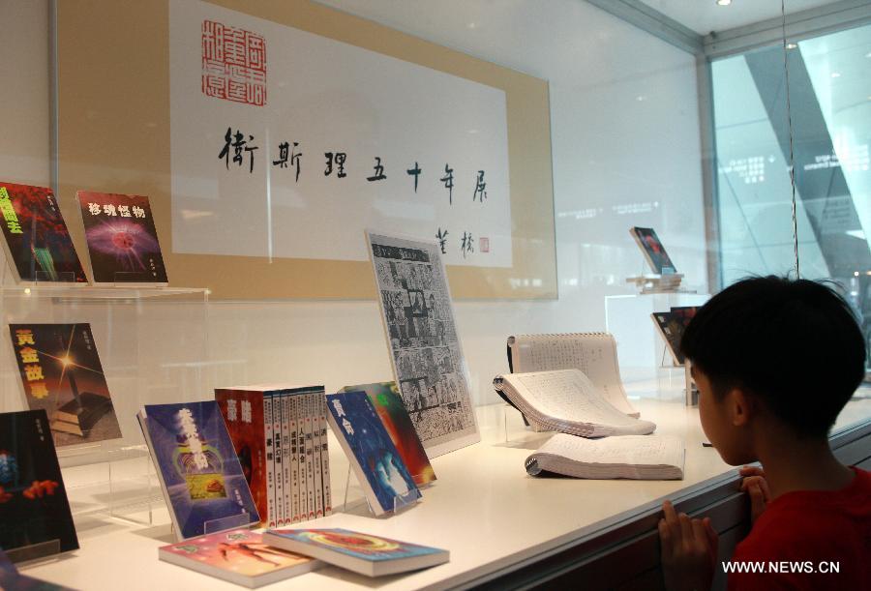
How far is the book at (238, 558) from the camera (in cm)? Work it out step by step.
Edge pixels: (159, 550), (318, 565)
True size ≈ 21.9 cm
Size in pixels = √((318 − 159)² + (565 − 550)²) = 160 px
Focal length ≈ 800 px
Distance = focal length × true size / size in pixels = 800 × 21.9 / 160 = 109.5 cm
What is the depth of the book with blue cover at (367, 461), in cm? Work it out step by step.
Edge pixels: (342, 392), (400, 512)
True size ≈ 24.5 cm
Size in pixels = √((400 − 342)² + (512 − 392)²) = 133 px
Distance = focal length × true size / size in pixels = 800 × 24.5 / 133 = 147.4 cm
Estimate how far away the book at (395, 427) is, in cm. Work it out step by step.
Edge pixels: (356, 385), (434, 481)
True size ≈ 25.9 cm
Size in pixels = √((434 − 356)² + (481 − 385)²) = 124 px
Distance = focal length × true size / size in pixels = 800 × 25.9 / 124 = 167.1 cm
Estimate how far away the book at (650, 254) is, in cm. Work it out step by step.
Edge pixels: (639, 226), (667, 274)
True size ≈ 26.3 cm
Size in pixels = √((667 − 639)² + (274 − 226)²) = 56 px
Distance = focal length × true size / size in pixels = 800 × 26.3 / 56 = 375.7 cm
